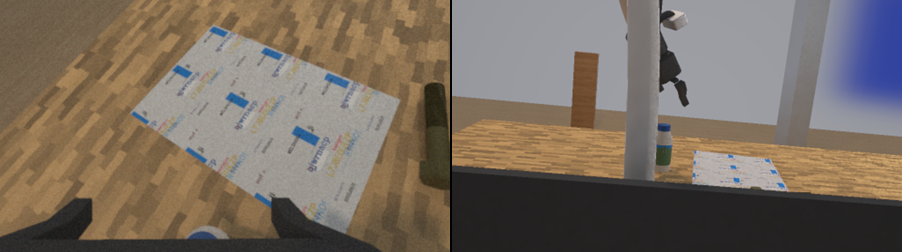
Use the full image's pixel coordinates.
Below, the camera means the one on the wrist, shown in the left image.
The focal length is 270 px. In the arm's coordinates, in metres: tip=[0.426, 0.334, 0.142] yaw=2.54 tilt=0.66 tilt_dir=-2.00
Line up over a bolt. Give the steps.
Bolt: pixel (438, 142)
Going straight down, the gripper lands at: (202, 230)
Gap right in the image ≈ 0.249 m
Gap up in the image ≈ 0.085 m
Image right, in the arm's axes = (cos(yaw), sin(yaw)) = (cos(2.54), sin(2.54)) = (-0.824, 0.566)
Image up, in the arm's axes = (-sin(yaw), cos(yaw)) = (-0.566, -0.824)
Move = gap right · image right + gap up · image up = 0.249 · (-0.824, 0.566) + 0.085 · (-0.566, -0.824) = (-0.253, 0.071) m
New position = tip + move = (0.426, 0.334) + (-0.253, 0.071) = (0.173, 0.405) m
Length of the move = √((-0.253)² + 0.071²) = 0.263 m
Lined up before moving (within 0.02 m)? 0.263 ≥ 0.02, so no
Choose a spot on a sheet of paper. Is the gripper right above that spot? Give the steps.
Sheet of paper: pixel (272, 124)
Going straight down, the gripper lands at: (202, 230)
Gap right in the image ≈ 0.083 m
Gap up in the image ≈ 0.132 m
Image right, in the arm's axes = (cos(yaw), sin(yaw)) = (cos(2.54), sin(2.54)) = (-0.824, 0.566)
Image up, in the arm's axes = (-sin(yaw), cos(yaw)) = (-0.566, -0.824)
Move = gap right · image right + gap up · image up = 0.083 · (-0.824, 0.566) + 0.132 · (-0.566, -0.824) = (-0.143, -0.062) m
New position = tip + move = (0.426, 0.334) + (-0.143, -0.062) = (0.283, 0.272) m
Length of the move = √((-0.143)² + (-0.062)²) = 0.156 m
Lined up (within 0.02 m)? 0.156 ≥ 0.02, so no
